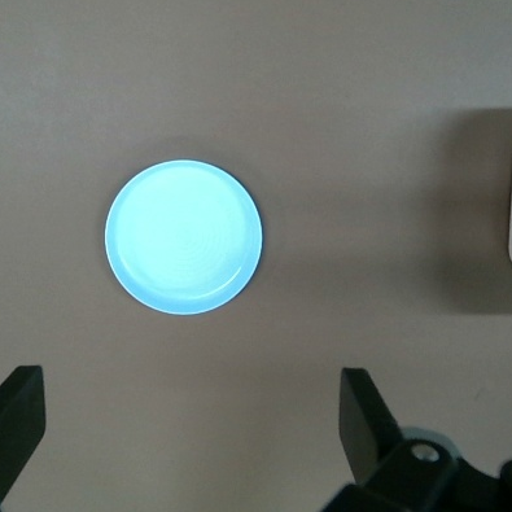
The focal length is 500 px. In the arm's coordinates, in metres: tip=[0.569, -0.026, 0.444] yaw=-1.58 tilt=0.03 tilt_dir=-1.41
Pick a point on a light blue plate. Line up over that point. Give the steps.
Light blue plate: pixel (183, 239)
Going straight down, the gripper lands at: (203, 227)
Error right in the picture ≈ -0.025 m
Error up in the picture ≈ -0.013 m
Picture right, in the arm's axes = (cos(yaw), sin(yaw)) = (cos(-1.58), sin(-1.58)) = (-0.009, -1.000)
Picture up, in the arm's axes = (-sin(yaw), cos(yaw)) = (1.000, -0.009)
Move = error right × picture right + error up × picture up = -0.025 × (-0.009, -1.000) + (-0.013) × (1.000, -0.009) = (-0.013, 0.025) m
Goal = tip + move = (0.569, -0.026) + (-0.013, 0.025) = (0.556, -0.001) m
Distance to move = √((-0.013)² + 0.025²) = 0.028 m
Already lined up (within 0.02 m)? 0.028 ≥ 0.02, so no
